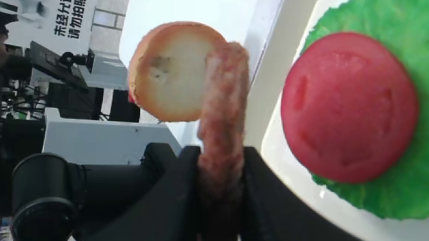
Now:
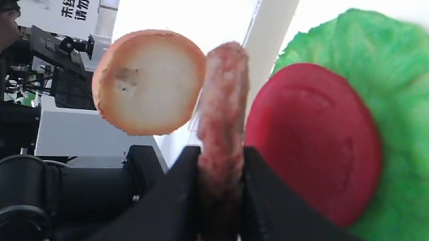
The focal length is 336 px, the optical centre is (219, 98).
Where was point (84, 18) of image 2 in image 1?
[77, 36]
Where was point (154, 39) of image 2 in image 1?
[185, 28]
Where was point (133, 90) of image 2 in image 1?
[165, 77]
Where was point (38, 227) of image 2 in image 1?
[67, 218]
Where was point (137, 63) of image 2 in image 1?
[169, 52]
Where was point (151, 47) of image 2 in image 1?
[182, 37]
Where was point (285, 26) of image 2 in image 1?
[309, 10]
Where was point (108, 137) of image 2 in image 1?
[112, 147]
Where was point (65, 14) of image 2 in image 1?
[59, 33]
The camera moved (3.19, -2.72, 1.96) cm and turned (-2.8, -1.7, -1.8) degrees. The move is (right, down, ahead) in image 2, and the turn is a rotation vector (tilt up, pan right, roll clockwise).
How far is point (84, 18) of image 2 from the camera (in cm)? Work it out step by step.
In image 1: (77, 36)
Lens distortion: small
Corrected for the turn = (77, 36) rotated by (2.8, 1.7, 1.8) degrees = (89, 15)
Parallax in x = 89 − 84 = 5 px, too small to triangulate
Estimated depth ≈ 247.0 cm
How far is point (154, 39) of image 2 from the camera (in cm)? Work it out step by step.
In image 1: (185, 28)
Lens distortion: small
Corrected for the turn = (185, 28) rotated by (2.8, 1.7, 1.8) degrees = (197, 10)
Parallax in x = 197 − 154 = 43 px
Pixels from centre = 197 − 219 = -22 px
Depth = (focal length × move right − pixels from centre × move ahead) / parallax = (336 × 3.19 − (-22) × 1.96) / 43 = (1071.84 − (-43.12)) / 43 = 1114.96 / 43 = 25.9 cm
